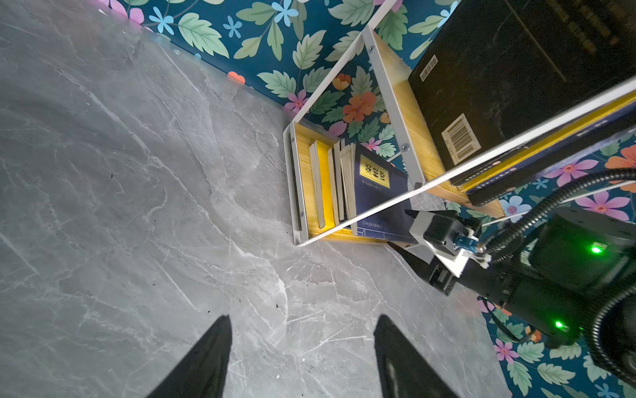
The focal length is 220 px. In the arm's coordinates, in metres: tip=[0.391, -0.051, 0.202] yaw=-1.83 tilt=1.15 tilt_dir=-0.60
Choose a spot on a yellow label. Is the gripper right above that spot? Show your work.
Yellow label: pixel (372, 170)
Spot straight below the gripper: (189, 346)
Gap right in the picture: about 0.196 m
Gap up in the picture: about 0.230 m
Picture right, in the arm's axes = (cos(yaw), sin(yaw)) = (cos(-1.83), sin(-1.83)) = (-0.256, -0.967)
Picture up, in the arm's axes = (-sin(yaw), cos(yaw)) = (0.967, -0.256)
Move = gap right * picture right + gap up * picture up = 0.196 * (-0.256, -0.967) + 0.230 * (0.967, -0.256) = (0.172, -0.248) m
Goal = tip + move = (0.391, -0.051) + (0.172, -0.248) = (0.563, -0.299) m
Length of the move = sqrt(0.172^2 + (-0.248)^2) = 0.302 m
Lined up (within 0.02 m)? 0.302 >= 0.02, so no
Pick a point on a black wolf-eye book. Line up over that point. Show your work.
Black wolf-eye book: pixel (515, 60)
Spot straight below the gripper: (189, 346)
Gap right in the picture: about 0.128 m
Gap up in the picture: about 0.176 m
Picture right, in the arm's axes = (cos(yaw), sin(yaw)) = (cos(-1.83), sin(-1.83)) = (-0.256, -0.967)
Picture up, in the arm's axes = (-sin(yaw), cos(yaw)) = (0.967, -0.256)
Move = gap right * picture right + gap up * picture up = 0.128 * (-0.256, -0.967) + 0.176 * (0.967, -0.256) = (0.137, -0.169) m
Goal = tip + move = (0.391, -0.051) + (0.137, -0.169) = (0.528, -0.220) m
Length of the move = sqrt(0.137^2 + (-0.169)^2) = 0.218 m
Lined up before the move (within 0.02 m)? 0.218 >= 0.02, so no
